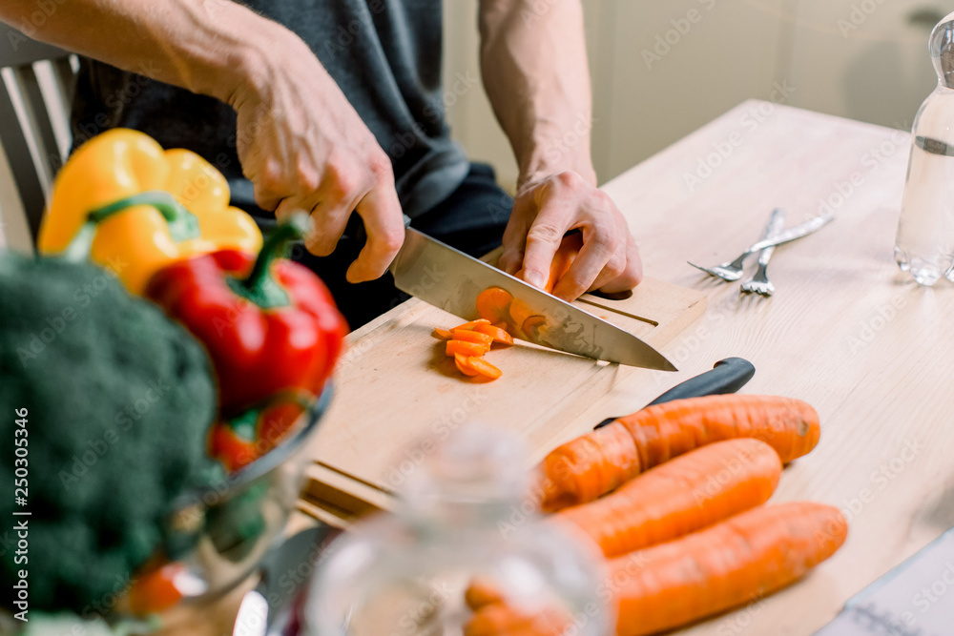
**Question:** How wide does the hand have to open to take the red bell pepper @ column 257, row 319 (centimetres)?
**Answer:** 9.0

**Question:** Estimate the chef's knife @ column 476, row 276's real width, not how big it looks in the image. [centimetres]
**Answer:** 3.9

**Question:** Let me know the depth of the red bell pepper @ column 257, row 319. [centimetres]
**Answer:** 60.7

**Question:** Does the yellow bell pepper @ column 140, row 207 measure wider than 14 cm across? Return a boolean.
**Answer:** false

